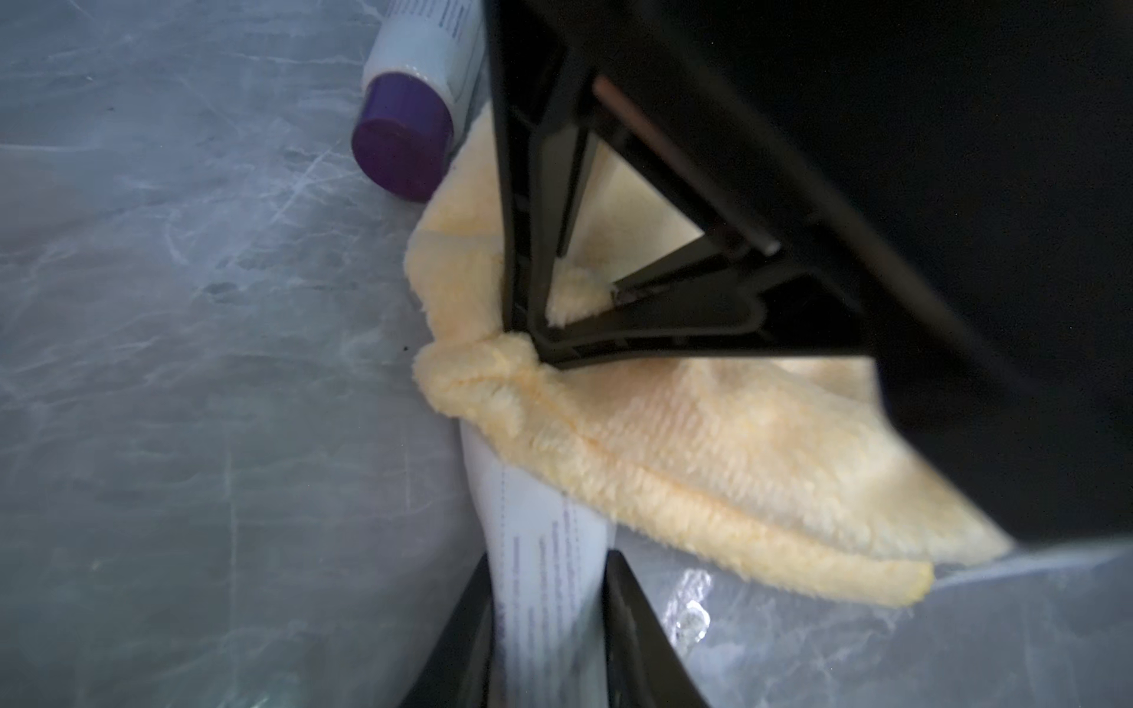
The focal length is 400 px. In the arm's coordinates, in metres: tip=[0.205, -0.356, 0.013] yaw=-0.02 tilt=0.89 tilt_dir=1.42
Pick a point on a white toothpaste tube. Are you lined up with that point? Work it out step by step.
White toothpaste tube: at (539, 538)
Where the gripper would land, going straight down: (558, 572)
Error right in the image ≈ -0.006 m
Error up in the image ≈ 0.007 m
Image right, in the arm's axes = (cos(yaw), sin(yaw)) = (cos(-0.02), sin(-0.02)) = (1.000, -0.020)
Image up, in the arm's axes = (-sin(yaw), cos(yaw)) = (0.020, 1.000)
Move = error right * image right + error up * image up = -0.006 * (1.000, -0.020) + 0.007 * (0.020, 1.000) = (-0.006, 0.007) m
Target = tip + move = (0.205, -0.356) + (-0.006, 0.007) = (0.199, -0.349) m
Distance to move = sqrt((-0.006)^2 + 0.007^2) = 0.009 m
Lined up (within 0.02 m)? 0.009 < 0.02, so yes
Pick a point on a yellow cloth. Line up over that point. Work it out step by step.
Yellow cloth: at (704, 441)
Where the gripper would land, going straight down: (558, 572)
Error right in the image ≈ 0.027 m
Error up in the image ≈ 0.025 m
Image right, in the arm's axes = (cos(yaw), sin(yaw)) = (cos(-0.02), sin(-0.02)) = (1.000, -0.020)
Image up, in the arm's axes = (-sin(yaw), cos(yaw)) = (0.020, 1.000)
Move = error right * image right + error up * image up = 0.027 * (1.000, -0.020) + 0.025 * (0.020, 1.000) = (0.028, 0.024) m
Target = tip + move = (0.205, -0.356) + (0.028, 0.024) = (0.233, -0.332) m
Distance to move = sqrt(0.028^2 + 0.024^2) = 0.037 m
Already lined up (within 0.02 m)? 0.037 >= 0.02, so no
